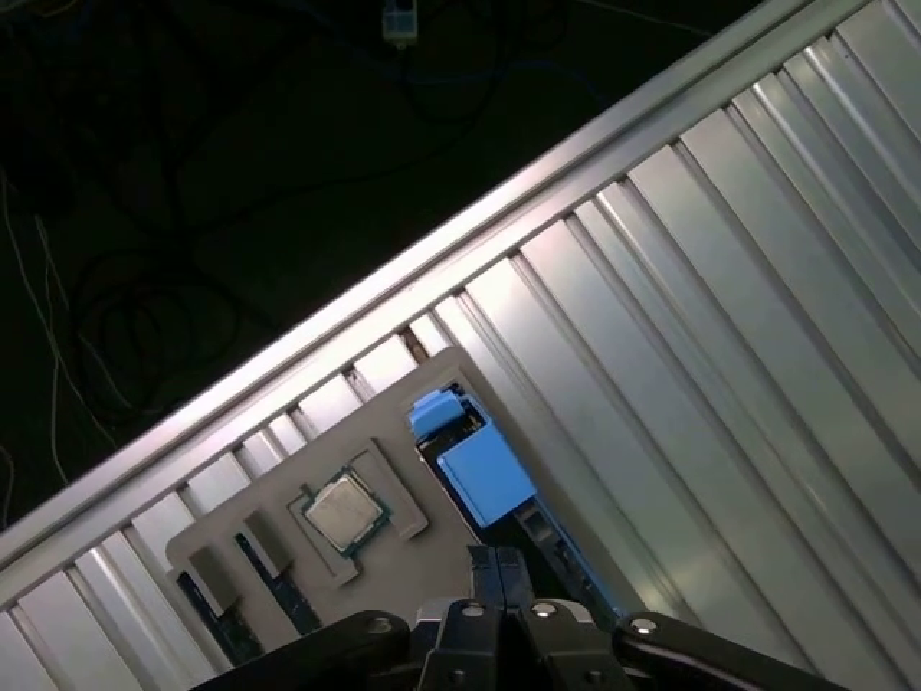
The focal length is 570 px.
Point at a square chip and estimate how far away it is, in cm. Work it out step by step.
Pixel: (343, 511)
Endpoints: (322, 489), (369, 535)
Span in pixels = sqrt((369 - 322)^2 + (535 - 489)^2) = 66 px
Real span: about 3.6 cm
Depth = focal length * real span / span in pixels = 570 * 3.6 / 66 = 31.1 cm
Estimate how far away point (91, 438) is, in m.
1.151
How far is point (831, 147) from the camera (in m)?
0.342
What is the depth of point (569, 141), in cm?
33.9
